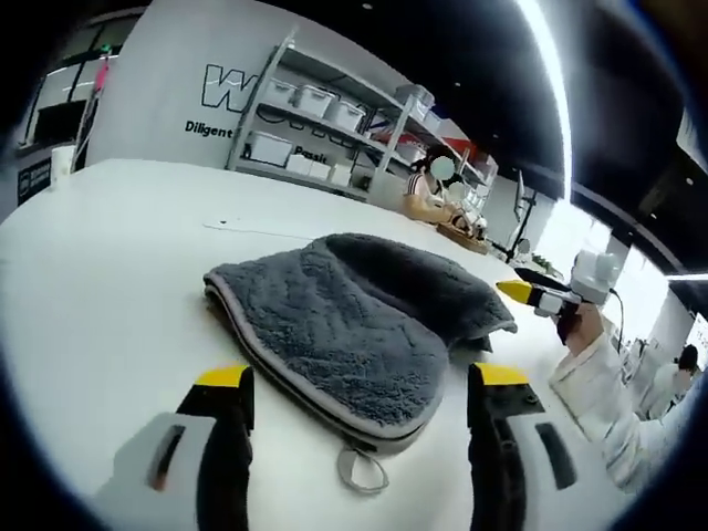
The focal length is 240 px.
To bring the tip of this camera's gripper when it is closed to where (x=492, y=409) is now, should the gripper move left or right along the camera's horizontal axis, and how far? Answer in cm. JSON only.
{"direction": "right", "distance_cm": 5.3}

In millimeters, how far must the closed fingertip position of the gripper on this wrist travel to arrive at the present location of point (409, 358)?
49

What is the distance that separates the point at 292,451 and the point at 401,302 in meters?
0.16

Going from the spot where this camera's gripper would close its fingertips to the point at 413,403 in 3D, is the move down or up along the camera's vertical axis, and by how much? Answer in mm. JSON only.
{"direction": "down", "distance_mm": 31}

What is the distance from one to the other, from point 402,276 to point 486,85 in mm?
3509

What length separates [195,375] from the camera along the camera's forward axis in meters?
0.10

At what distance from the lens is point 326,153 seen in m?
2.64

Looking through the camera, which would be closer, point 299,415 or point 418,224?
point 299,415

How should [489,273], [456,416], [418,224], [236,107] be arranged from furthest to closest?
[236,107], [418,224], [489,273], [456,416]

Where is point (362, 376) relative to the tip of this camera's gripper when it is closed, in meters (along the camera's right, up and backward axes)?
(0.005, -0.015, -0.003)

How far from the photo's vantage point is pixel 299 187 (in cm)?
91.2

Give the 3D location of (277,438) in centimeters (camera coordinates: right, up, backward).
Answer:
(-4.3, -9.0, -9.3)

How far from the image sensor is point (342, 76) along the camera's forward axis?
1757 mm

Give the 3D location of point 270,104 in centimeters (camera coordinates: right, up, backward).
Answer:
(-71.9, 131.9, -148.2)

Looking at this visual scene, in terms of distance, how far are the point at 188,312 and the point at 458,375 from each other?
245 mm

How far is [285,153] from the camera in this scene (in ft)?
6.59

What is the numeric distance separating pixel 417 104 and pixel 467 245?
213.8 cm

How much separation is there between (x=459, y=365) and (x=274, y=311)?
0.19 metres

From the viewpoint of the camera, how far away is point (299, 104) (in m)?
1.61

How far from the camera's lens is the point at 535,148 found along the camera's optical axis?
3016 mm

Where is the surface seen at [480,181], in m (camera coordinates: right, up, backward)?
(2.492, 1.714, -4.094)

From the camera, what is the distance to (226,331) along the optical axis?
145 millimetres

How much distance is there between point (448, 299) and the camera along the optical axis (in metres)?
0.20

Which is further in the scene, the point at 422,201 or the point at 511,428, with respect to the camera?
the point at 422,201

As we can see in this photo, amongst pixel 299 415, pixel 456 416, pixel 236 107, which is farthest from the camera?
pixel 236 107

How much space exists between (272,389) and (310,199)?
2.271ft
